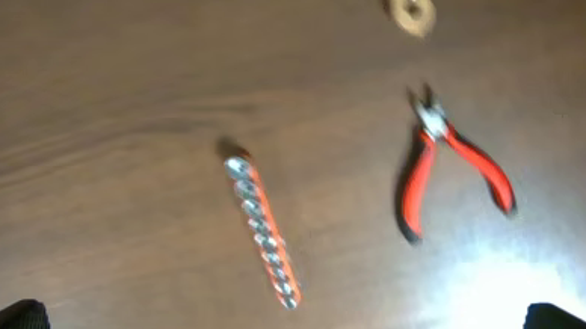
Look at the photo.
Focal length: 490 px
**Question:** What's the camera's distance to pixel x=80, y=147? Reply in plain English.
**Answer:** The camera is 0.366m from pixel x=80, y=147.

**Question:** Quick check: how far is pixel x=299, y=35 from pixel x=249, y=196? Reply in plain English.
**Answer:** Looks like 0.124m.

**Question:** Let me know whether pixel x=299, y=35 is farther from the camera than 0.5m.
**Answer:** no

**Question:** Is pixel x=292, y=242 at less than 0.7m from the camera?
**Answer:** yes

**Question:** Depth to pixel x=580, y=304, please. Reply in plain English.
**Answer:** About 0.381m.

